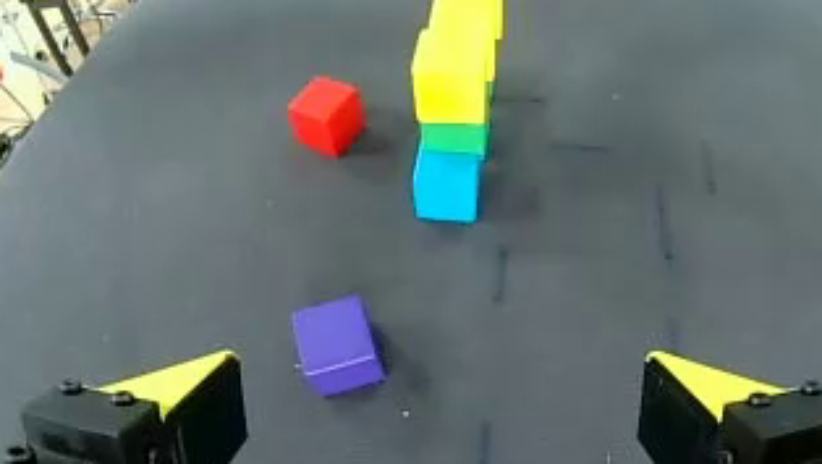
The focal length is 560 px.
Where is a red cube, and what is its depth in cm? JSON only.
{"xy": [325, 114], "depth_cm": 29.8}
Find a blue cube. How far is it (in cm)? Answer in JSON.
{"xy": [448, 174], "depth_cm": 26.8}
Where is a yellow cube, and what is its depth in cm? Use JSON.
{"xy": [448, 74], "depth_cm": 22.7}
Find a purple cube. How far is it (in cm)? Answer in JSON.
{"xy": [331, 331], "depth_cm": 21.2}
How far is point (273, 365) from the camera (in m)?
0.233
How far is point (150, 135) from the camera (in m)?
0.342
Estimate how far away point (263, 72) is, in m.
0.377
